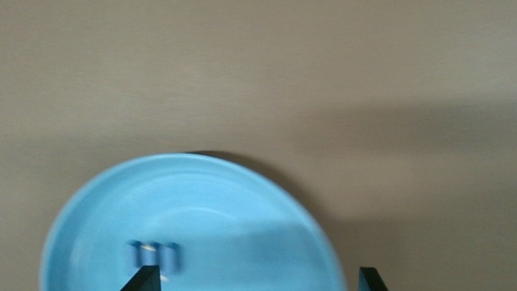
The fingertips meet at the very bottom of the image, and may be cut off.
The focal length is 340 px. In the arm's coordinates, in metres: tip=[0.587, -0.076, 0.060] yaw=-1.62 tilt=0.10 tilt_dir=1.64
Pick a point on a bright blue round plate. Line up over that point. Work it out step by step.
Bright blue round plate: at (261, 234)
Spot straight below the gripper: (273, 242)
Offset right in the picture ≈ -0.008 m
Offset up in the picture ≈ 0.007 m
Picture right, in the arm's axes = (cos(yaw), sin(yaw)) = (cos(-1.62), sin(-1.62)) = (-0.049, -0.999)
Picture up, in the arm's axes = (-sin(yaw), cos(yaw)) = (0.999, -0.049)
Move = offset right × picture right + offset up × picture up = -0.008 × (-0.049, -0.999) + 0.007 × (0.999, -0.049) = (0.007, 0.008) m
Target = tip + move = (0.587, -0.076) + (0.007, 0.008) = (0.594, -0.068) m
Distance to move = √(0.007² + 0.008²) = 0.011 m
Lined up before the move (within 0.02 m)? 0.011 < 0.02, so yes
